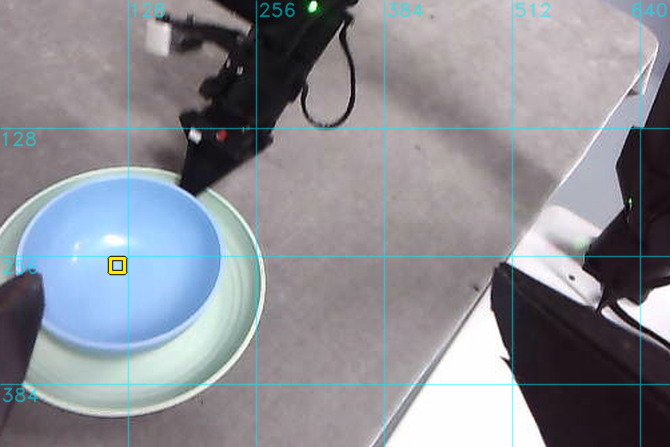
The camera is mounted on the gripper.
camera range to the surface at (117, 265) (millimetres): 469
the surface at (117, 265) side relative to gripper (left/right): left
